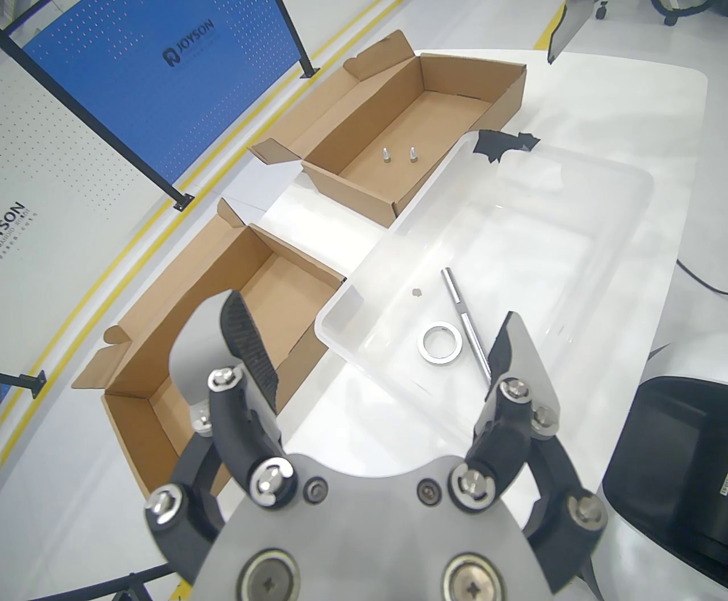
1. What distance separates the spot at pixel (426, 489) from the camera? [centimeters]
Estimated at 6.0 cm.
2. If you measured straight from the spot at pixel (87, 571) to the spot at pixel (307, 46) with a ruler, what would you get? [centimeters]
I get 358.5 cm.
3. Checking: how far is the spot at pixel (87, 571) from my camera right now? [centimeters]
Maybe 88.1 cm.
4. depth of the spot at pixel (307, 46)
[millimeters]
About 2266 mm.
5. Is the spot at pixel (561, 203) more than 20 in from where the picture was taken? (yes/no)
No
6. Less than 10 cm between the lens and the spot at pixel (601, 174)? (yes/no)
No
